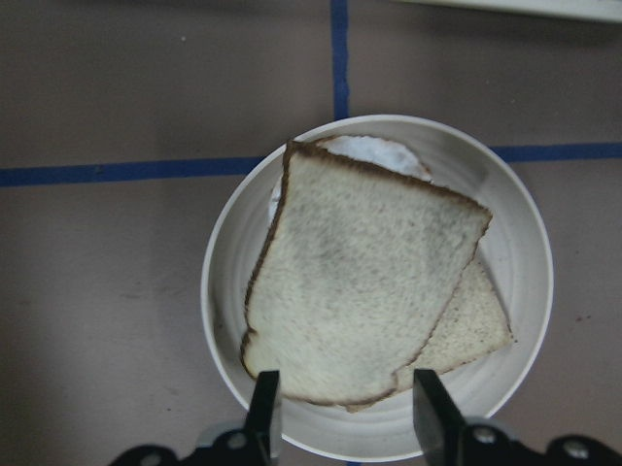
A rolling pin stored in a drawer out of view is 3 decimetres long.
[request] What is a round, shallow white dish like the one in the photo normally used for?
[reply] Serving or holding food
[request] depth of the point at (477, 335)
[reply] roughly 26.3 centimeters
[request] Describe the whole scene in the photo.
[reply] A round white plate holds two slices of bread stacked at different angles, with a white, brown-edged item partly hidden beneath the top slice. The plate sits on a dull brownish-grey surface marked with crossing blue lines. Two dark gripper fingers reach in from the bottom edge, and part of a pale object shows at the top right.
[request] What is the range offset of the spot at (404, 15) behind the spot at (281, 196)?
[reply] roughly 4.0 centimeters
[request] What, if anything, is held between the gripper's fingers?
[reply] The gripper's fingers are open and don't appear to be holding anything.
[request] Distance, the point at (477, 335) to the spot at (281, 196)?
[reply] roughly 14.4 centimeters
[request] I want to know how far the spot at (141, 144) is from the camera.
[reply] roughly 25.2 centimeters
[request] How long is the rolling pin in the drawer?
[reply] 3 decimetres
